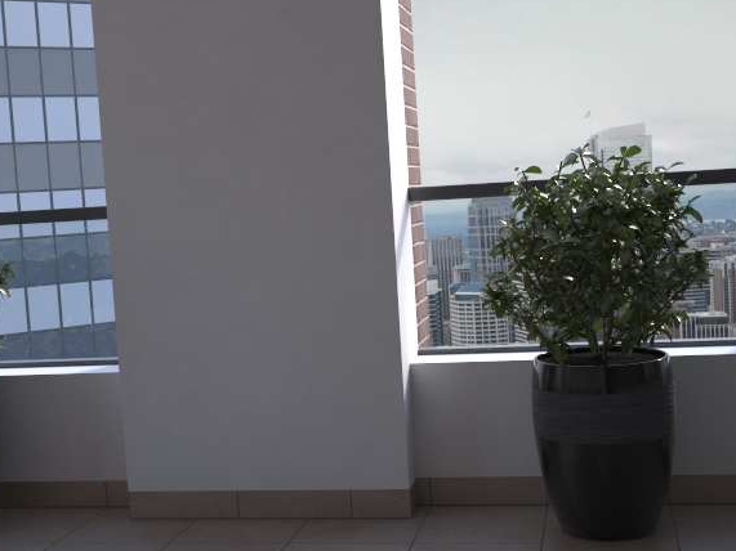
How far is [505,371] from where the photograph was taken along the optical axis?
3.87 m

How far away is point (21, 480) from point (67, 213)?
1.01m

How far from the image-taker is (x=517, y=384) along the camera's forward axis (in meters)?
3.87

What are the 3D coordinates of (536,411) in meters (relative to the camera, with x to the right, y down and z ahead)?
(0.52, 0.42, 3.52)

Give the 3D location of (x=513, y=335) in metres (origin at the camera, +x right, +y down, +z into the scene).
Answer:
(0.52, 0.21, 4.05)

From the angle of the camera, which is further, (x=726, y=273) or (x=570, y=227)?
(x=726, y=273)

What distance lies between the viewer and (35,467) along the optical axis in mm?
4245

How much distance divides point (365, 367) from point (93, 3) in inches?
60.8

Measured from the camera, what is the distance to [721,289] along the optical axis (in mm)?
3895

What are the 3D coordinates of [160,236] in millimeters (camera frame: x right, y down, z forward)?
(-710, -135, 3913)

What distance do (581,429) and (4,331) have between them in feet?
7.58

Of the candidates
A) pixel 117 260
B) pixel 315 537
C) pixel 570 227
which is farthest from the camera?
pixel 117 260

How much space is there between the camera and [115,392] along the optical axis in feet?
13.6

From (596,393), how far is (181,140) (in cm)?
161

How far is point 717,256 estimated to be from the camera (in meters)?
3.89

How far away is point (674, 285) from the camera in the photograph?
3.28m

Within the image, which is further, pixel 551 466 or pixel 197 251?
pixel 197 251

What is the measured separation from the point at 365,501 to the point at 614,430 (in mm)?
935

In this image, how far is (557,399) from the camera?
3.42 m

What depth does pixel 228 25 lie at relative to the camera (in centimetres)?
380

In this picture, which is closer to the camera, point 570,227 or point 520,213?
point 570,227

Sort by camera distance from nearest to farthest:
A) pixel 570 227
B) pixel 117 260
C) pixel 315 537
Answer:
pixel 570 227 < pixel 315 537 < pixel 117 260

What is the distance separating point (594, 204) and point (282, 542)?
1463 mm
